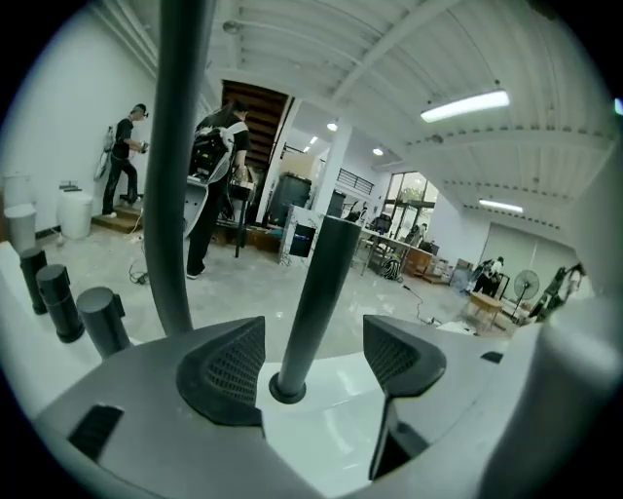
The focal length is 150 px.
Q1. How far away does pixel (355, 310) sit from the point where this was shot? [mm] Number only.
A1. 1418

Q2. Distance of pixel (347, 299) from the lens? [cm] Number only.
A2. 158.8

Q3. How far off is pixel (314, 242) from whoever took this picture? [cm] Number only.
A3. 202.9

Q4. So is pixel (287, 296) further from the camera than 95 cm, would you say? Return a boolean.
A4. True

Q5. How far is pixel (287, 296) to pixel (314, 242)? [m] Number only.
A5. 0.917

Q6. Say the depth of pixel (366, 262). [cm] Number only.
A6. 252.8

